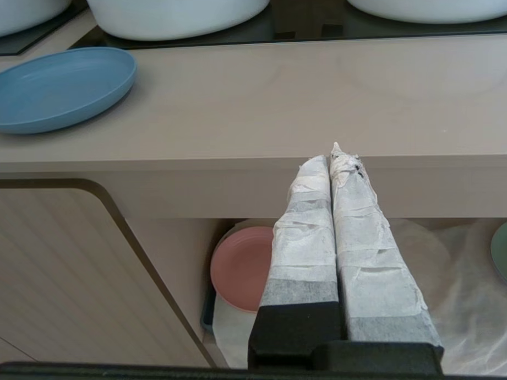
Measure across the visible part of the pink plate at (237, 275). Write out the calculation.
Physical size ≈ 17.3 cm
Opposite edges: (231, 305), (248, 227)
Size in pixels = √((248 - 231)² + (305 - 227)²) = 80 px
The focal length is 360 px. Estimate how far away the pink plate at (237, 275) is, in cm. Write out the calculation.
Distance from the camera = focal length · physical size / size in pixels = 360 · 17.3 / 80 = 77.8 cm
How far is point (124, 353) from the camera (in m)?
0.73
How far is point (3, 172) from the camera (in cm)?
37.3
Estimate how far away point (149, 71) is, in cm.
50.4
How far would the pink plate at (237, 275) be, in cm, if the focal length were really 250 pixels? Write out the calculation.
Distance from the camera = focal length · physical size / size in pixels = 250 · 17.3 / 80 = 54.1 cm
